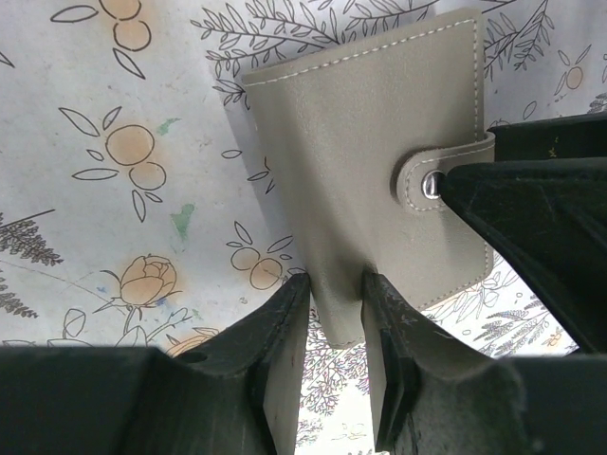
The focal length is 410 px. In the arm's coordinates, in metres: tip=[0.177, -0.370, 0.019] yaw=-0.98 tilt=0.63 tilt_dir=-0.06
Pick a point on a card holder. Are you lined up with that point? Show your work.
Card holder: at (366, 108)
Spot straight below the gripper: (338, 283)
Gap right in the image ≈ 0.007 m
Gap up in the image ≈ 0.062 m
Image right, in the arm's axes = (cos(yaw), sin(yaw)) = (cos(-0.98), sin(-0.98)) = (0.557, -0.830)
Image up, in the arm's axes = (-sin(yaw), cos(yaw)) = (0.830, 0.557)
Move = gap right × image right + gap up × image up = 0.007 × (0.557, -0.830) + 0.062 × (0.830, 0.557) = (0.055, 0.029) m
Goal = tip + move = (0.177, -0.370) + (0.055, 0.029) = (0.232, -0.341) m
Distance to move = √(0.055² + 0.029²) = 0.062 m
Lined up (within 0.02 m)? 0.062 ≥ 0.02, so no
